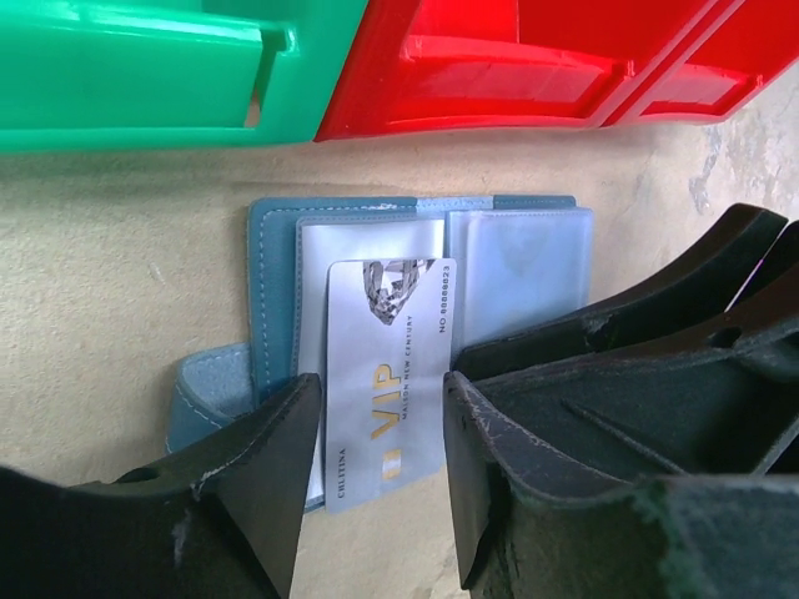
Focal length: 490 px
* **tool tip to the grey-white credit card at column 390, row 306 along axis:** 0.026 meters
